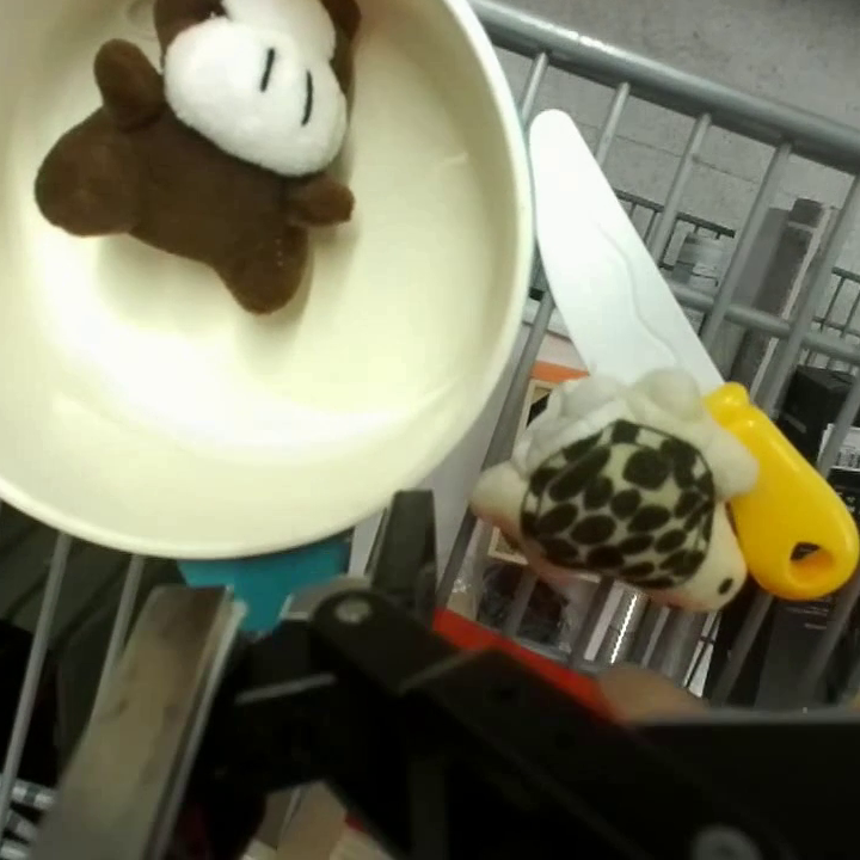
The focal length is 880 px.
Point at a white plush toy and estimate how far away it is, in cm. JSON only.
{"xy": [613, 487], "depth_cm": 19.3}
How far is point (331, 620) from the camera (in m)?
0.112
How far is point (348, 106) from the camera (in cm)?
19.3
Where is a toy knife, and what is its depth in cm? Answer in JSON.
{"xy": [634, 338], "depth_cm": 21.0}
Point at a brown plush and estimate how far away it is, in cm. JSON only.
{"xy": [141, 180], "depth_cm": 17.3}
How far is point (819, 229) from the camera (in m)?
0.733
